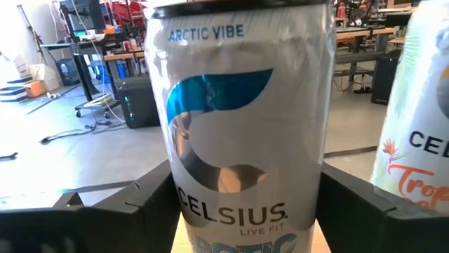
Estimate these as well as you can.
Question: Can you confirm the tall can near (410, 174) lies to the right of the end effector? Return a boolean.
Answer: true

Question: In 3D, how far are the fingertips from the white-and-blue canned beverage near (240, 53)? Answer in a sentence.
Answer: The separation between the fingertips and the white-and-blue canned beverage near (240, 53) measures 6.8 centimetres.

